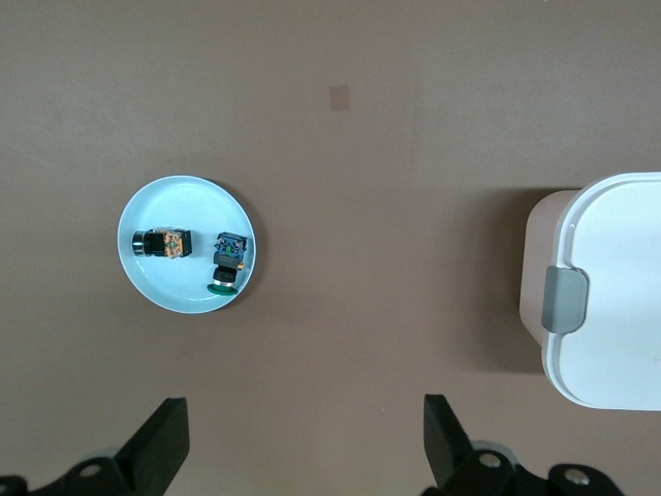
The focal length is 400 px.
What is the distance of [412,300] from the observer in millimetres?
542

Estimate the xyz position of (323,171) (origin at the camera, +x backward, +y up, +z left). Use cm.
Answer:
(-51.4, 10.5, 1.3)

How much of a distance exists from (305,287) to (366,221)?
0.122 meters

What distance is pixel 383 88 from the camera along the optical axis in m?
0.491

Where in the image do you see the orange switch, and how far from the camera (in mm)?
[160,243], 510 mm

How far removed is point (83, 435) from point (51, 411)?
5.9cm

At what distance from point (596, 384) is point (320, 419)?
0.356 metres

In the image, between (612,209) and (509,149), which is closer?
(612,209)

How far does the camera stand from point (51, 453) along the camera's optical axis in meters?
0.614

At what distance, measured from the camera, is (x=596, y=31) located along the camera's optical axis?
0.468 metres

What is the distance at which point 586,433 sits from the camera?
0.567 meters

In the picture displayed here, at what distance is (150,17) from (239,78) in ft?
0.424

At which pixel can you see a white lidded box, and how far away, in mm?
(620, 290), 372 mm

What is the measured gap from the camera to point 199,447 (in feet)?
1.970

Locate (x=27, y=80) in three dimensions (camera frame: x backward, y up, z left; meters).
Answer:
(-0.508, 0.220, 0.392)

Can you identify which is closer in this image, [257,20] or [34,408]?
[257,20]

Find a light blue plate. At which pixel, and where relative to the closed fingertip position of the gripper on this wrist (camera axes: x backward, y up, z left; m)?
[146,290], offset (-0.376, 0.010, 0.244)

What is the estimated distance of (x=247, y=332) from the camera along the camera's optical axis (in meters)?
0.561

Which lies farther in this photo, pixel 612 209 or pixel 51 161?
pixel 51 161

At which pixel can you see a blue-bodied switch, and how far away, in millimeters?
(228,264), 512 millimeters

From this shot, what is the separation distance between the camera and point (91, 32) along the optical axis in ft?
1.618
